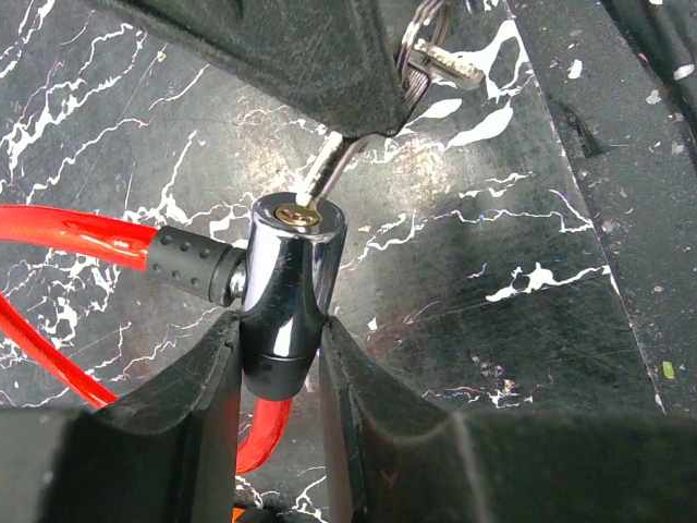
Q1. I'm wondering whether the shiny chrome lock barrel @ x=298, y=233 is less wide than 5 centimeters. Answer in JSON.
A1. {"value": true}

